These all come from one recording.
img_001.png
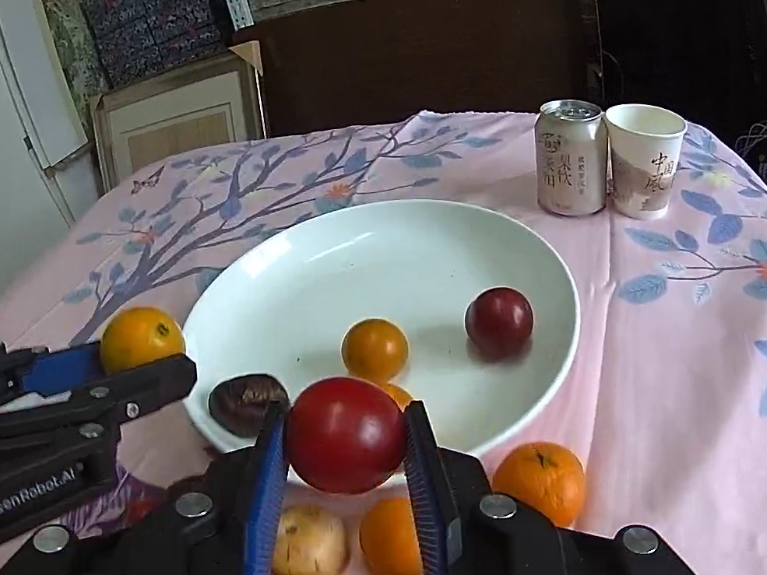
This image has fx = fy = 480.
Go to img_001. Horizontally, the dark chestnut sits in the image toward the left.
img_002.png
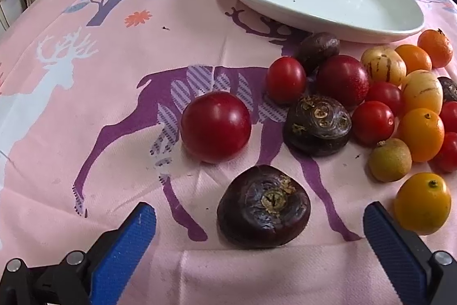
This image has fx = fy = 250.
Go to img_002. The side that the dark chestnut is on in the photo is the right.
